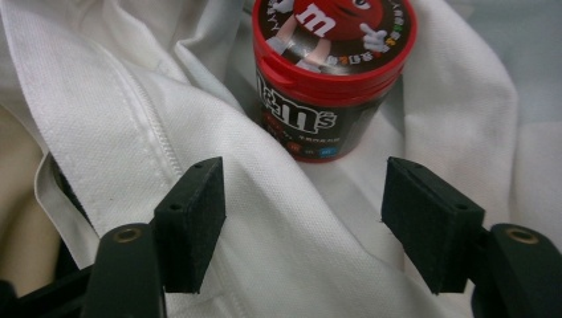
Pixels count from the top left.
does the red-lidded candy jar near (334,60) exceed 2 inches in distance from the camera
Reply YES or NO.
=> YES.
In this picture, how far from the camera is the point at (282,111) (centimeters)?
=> About 12.8 centimeters.
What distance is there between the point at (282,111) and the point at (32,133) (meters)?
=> About 0.191 meters.
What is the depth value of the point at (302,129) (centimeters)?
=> About 13.2 centimeters.
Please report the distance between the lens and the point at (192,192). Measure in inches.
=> About 2.8 inches.
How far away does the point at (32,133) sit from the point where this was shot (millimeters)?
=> About 202 millimeters.
